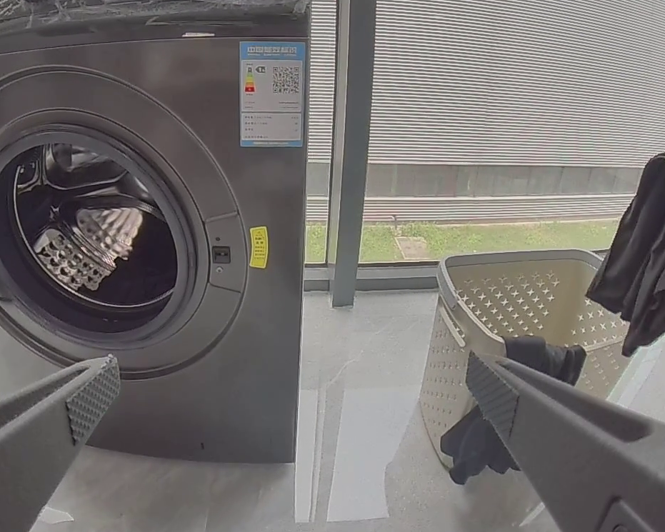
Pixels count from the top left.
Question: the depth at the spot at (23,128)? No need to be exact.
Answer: Approximately 33 cm.

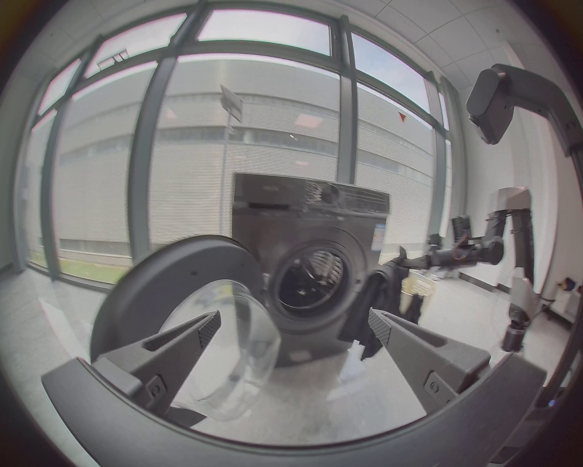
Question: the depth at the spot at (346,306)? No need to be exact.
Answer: Approximately 62 cm.

